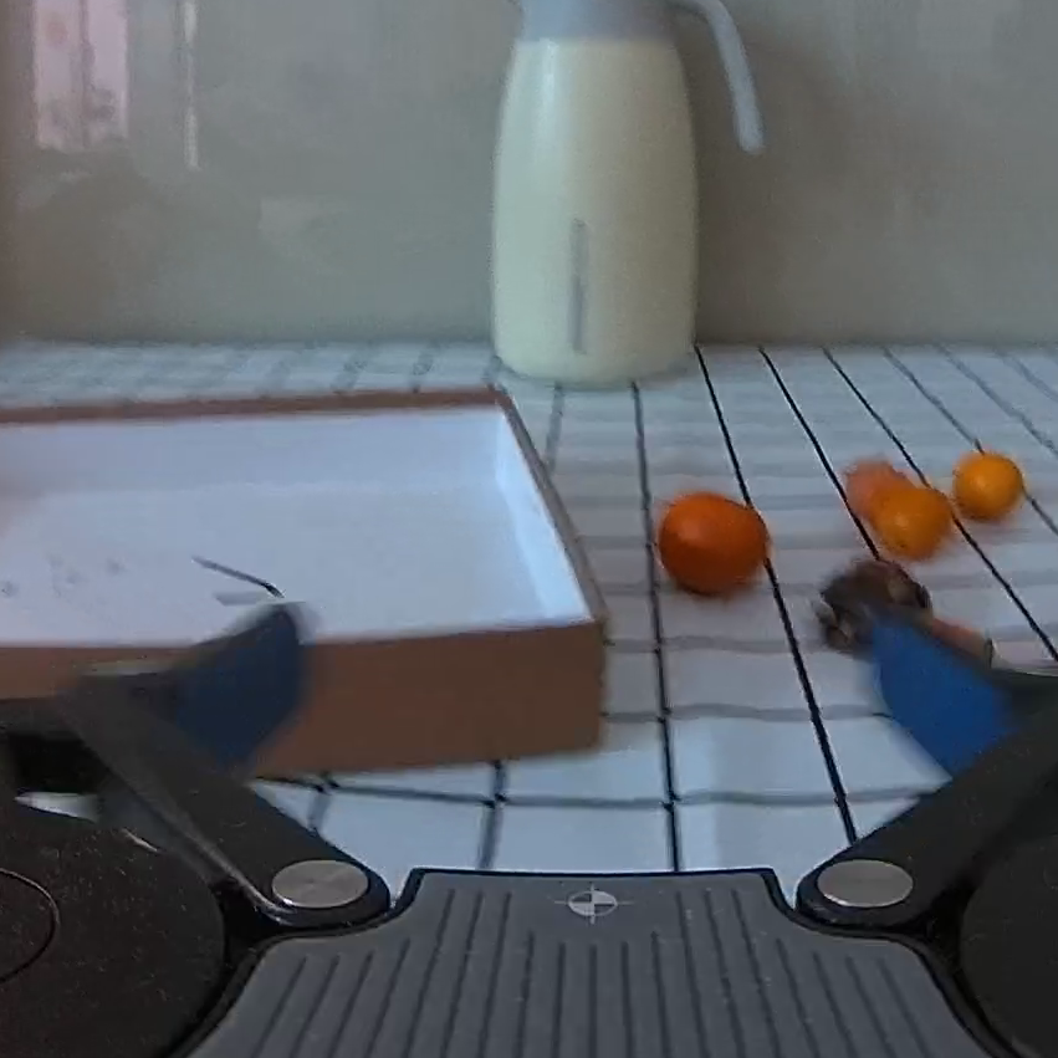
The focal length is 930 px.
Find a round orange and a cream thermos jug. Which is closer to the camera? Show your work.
Round orange: at (708, 535), depth ≈ 33.5 cm
Cream thermos jug: at (597, 164), depth ≈ 55.6 cm
Comparison: 33.5 < 55.6
Closer: round orange
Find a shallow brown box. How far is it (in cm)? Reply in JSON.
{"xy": [4, 552], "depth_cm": 34.3}
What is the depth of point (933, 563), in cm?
37.0
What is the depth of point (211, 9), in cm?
64.2
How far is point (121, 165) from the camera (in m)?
0.675
